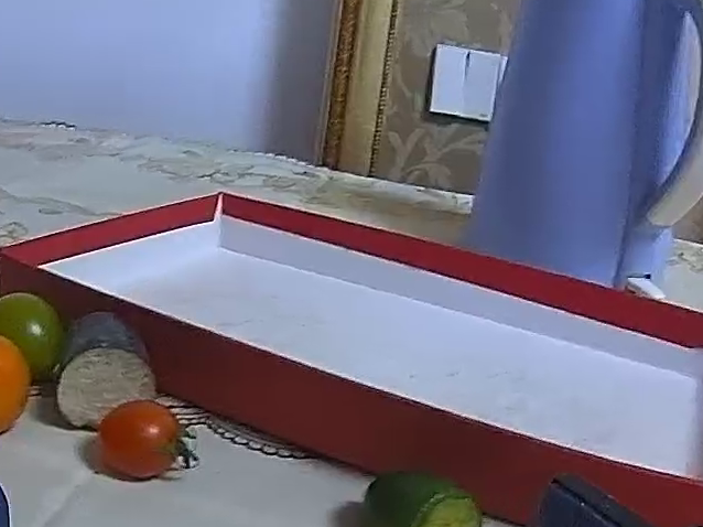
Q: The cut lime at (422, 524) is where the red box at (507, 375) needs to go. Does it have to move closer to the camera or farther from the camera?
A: closer
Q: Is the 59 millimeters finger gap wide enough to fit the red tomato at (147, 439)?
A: Yes
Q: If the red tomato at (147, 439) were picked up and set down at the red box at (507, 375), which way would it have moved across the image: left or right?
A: right
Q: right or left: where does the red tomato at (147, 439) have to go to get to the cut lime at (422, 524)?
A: right
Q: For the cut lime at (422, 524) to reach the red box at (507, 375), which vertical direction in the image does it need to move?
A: up
